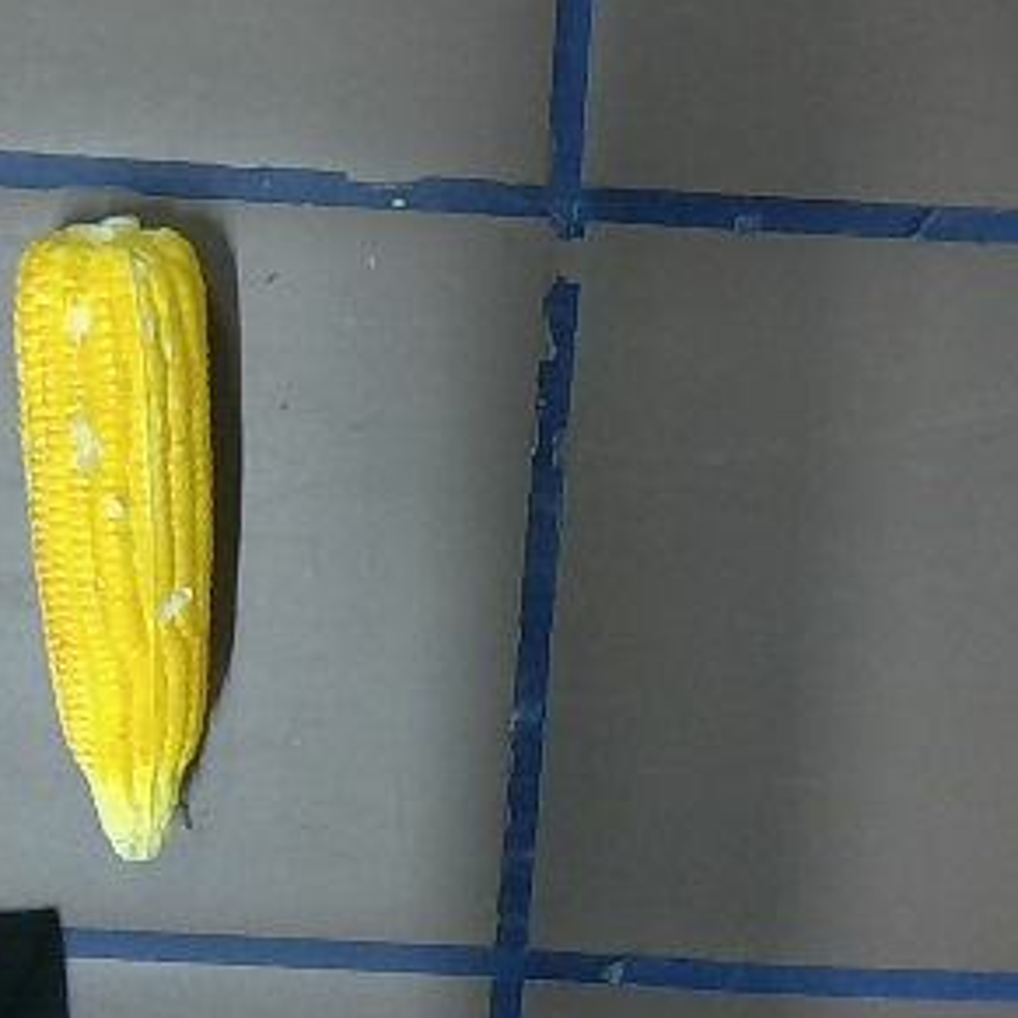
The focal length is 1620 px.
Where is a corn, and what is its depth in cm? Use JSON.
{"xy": [113, 362], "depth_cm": 42.0}
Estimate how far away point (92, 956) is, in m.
0.50
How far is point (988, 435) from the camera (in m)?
0.47
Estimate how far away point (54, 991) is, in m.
0.14
